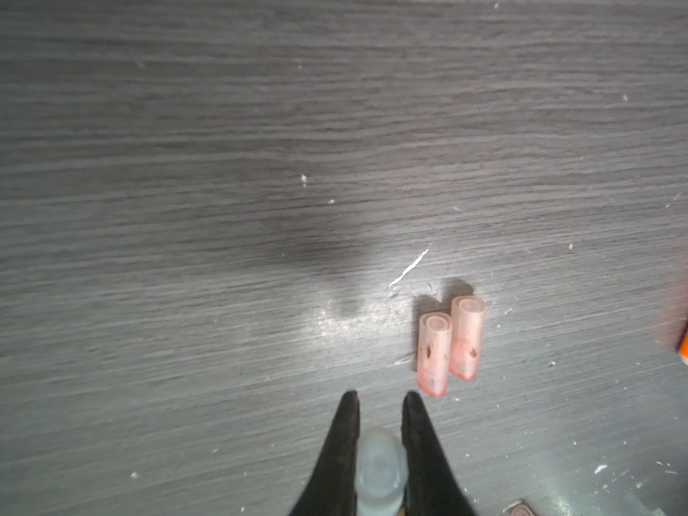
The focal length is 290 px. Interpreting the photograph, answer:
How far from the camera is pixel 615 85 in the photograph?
0.103 metres

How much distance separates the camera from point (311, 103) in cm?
9.9

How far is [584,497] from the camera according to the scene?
22.0 cm

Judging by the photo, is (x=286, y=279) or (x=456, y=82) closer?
(x=456, y=82)

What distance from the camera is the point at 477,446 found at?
7.03 inches

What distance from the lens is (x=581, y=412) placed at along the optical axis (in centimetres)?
17.9

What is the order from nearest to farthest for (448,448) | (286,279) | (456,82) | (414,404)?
(414,404), (456,82), (286,279), (448,448)

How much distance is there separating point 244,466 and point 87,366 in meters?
0.085

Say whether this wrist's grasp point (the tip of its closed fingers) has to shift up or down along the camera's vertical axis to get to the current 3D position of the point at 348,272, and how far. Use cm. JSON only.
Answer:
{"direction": "up", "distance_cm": 4.2}

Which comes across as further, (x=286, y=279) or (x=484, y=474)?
(x=484, y=474)

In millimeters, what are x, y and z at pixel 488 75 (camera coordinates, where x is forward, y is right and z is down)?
(99, 54, -64)

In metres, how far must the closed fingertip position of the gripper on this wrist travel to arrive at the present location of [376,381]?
0.055

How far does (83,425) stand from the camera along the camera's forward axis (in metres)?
0.141

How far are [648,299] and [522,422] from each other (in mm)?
102

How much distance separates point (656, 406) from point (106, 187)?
1.116ft

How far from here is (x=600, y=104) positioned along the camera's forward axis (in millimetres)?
106

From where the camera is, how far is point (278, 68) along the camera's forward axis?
0.095m

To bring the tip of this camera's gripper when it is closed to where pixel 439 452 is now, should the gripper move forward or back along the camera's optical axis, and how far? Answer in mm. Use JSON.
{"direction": "back", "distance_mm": 33}

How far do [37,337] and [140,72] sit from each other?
99 millimetres

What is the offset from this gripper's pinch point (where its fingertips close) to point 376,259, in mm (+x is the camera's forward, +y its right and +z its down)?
(28, 4, -47)

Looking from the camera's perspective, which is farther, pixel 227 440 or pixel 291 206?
pixel 227 440

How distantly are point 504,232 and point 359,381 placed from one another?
0.098 metres

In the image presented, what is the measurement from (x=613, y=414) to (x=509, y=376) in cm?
10.5

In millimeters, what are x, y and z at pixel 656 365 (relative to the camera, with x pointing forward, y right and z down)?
(171, 209, 68)

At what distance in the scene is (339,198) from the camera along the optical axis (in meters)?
0.112

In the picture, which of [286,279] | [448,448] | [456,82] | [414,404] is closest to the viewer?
[414,404]

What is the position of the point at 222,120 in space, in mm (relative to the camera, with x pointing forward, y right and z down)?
(99, -39, -43)
